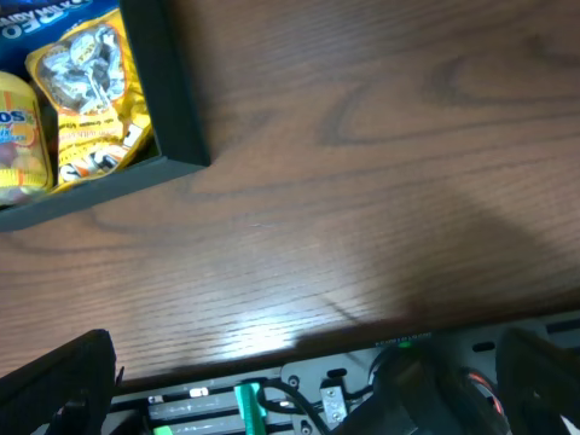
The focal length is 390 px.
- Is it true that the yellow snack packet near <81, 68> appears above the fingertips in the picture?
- Yes.
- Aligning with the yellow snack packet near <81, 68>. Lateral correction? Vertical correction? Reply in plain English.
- It needs 0.170 m left and 0.050 m up.
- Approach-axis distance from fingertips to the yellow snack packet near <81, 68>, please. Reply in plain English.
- That'd be 0.247 m.
